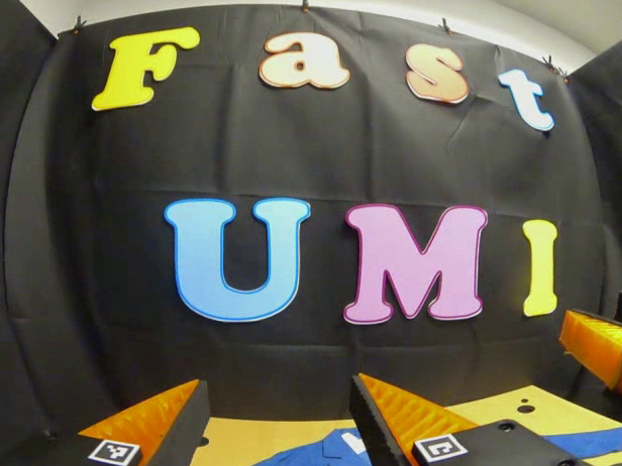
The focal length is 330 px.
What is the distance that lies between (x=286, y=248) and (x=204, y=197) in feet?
0.758

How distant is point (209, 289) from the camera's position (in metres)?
0.686

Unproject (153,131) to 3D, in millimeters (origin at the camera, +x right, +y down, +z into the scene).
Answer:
(-381, -292, 696)

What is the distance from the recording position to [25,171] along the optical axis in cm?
57.9

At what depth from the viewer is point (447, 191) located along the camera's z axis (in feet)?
2.472

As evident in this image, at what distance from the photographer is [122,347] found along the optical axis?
0.668 meters

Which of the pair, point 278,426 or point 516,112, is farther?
point 516,112

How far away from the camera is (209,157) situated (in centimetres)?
71.2

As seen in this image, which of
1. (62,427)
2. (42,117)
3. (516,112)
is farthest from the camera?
(516,112)

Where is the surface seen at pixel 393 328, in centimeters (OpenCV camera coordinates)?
(20.4, 25.8, 73.4)

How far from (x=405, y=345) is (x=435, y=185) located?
454 millimetres

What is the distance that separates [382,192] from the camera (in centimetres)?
74.2

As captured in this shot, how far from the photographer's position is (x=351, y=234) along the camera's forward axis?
736 mm

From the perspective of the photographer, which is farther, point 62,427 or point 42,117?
point 42,117

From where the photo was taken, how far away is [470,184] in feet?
2.507

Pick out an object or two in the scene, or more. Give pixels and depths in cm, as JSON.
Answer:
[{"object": "black cloth wall", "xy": [313, 156], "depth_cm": 73.8}, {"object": "counter", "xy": [233, 440], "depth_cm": 54.5}]

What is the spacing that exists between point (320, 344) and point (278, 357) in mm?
106

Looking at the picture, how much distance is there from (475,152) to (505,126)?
166 mm
